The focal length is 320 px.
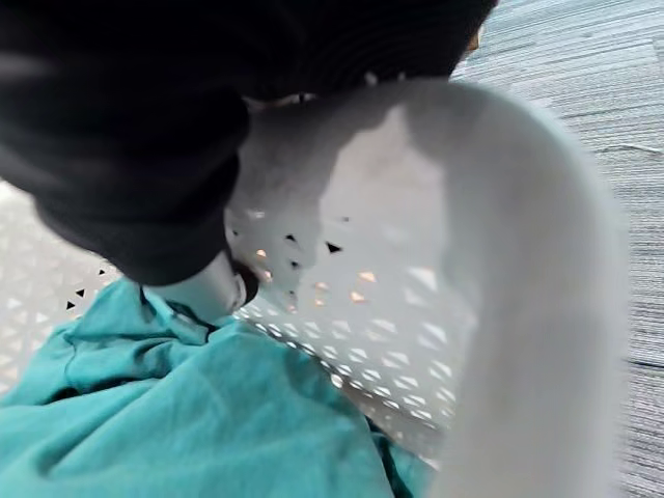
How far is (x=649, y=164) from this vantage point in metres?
0.55

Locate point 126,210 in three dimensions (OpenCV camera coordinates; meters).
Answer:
(-0.035, -0.010, 0.058)

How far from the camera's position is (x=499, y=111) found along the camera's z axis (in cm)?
5.5

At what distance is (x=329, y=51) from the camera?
0.183 ft

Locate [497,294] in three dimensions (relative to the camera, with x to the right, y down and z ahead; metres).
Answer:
(0.033, 0.005, 0.062)

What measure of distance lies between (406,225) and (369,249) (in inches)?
0.49

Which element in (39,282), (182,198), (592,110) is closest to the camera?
(182,198)

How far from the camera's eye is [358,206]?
0.07 m

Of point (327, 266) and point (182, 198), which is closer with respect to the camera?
point (182, 198)

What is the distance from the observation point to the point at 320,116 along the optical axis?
0.225 feet

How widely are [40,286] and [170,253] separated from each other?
19.7cm

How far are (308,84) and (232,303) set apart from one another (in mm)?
75

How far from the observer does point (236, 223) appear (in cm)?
10.1

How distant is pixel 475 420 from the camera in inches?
2.78

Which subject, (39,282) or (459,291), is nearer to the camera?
(459,291)

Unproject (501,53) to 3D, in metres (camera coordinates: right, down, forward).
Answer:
(0.431, -0.524, 0.793)

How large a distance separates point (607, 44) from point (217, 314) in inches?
38.99

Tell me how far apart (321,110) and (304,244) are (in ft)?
0.11

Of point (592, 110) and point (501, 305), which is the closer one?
point (501, 305)

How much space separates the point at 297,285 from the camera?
0.349 feet

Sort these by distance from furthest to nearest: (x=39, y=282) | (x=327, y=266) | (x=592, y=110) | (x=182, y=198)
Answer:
(x=592, y=110) > (x=39, y=282) > (x=327, y=266) > (x=182, y=198)

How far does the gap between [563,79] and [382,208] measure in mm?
902

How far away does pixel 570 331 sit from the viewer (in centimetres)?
5.4
